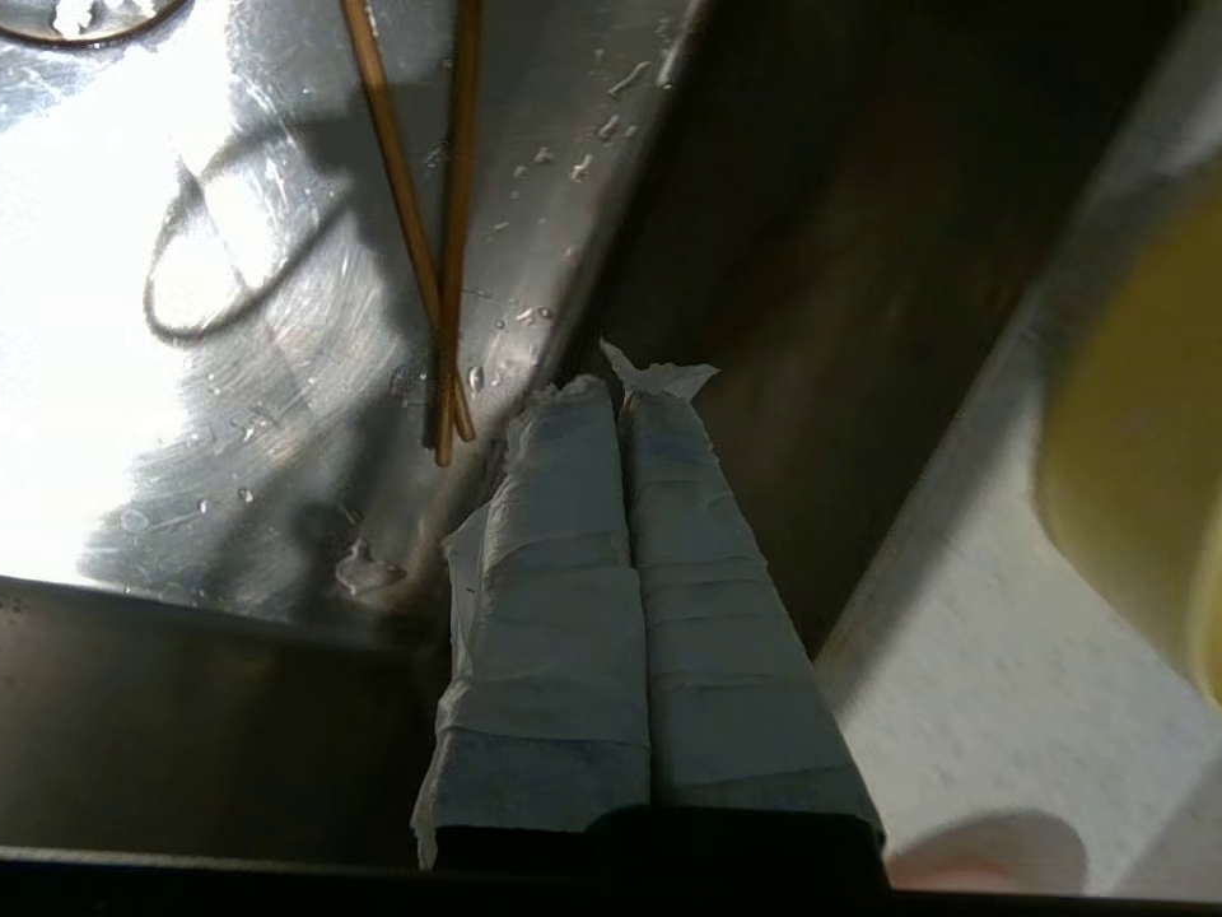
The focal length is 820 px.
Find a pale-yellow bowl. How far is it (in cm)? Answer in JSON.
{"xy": [1204, 447], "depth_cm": 15.0}
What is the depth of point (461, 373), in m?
0.362
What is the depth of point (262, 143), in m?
0.313
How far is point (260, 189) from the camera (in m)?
0.318
